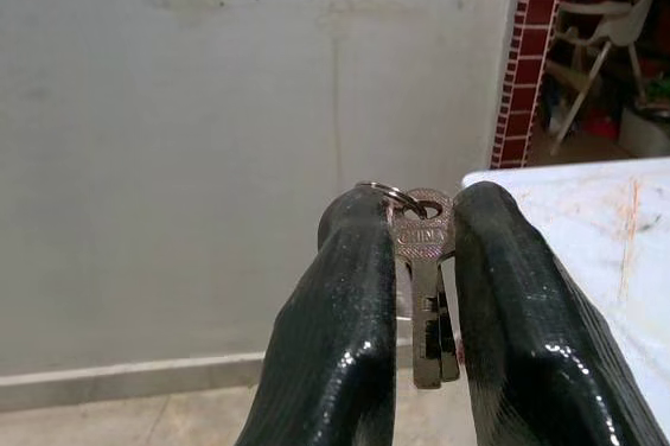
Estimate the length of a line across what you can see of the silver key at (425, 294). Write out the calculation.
Actual size ≈ 4.0 cm
Opposite edges: (419, 189), (432, 386)
Size in pixels = √((432 - 419)² + (386 - 189)²) = 197 px
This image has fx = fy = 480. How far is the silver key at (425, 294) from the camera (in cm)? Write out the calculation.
Depth = focal length × actual size / size in pixels = 480 × 4.0 / 197 = 9.7 cm
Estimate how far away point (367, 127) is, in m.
0.871
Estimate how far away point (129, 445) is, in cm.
97.0
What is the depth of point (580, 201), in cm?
43.5
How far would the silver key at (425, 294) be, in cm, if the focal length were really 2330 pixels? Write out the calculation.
Depth = focal length × actual size / size in pixels = 2330 × 4.0 / 197 = 47.3 cm
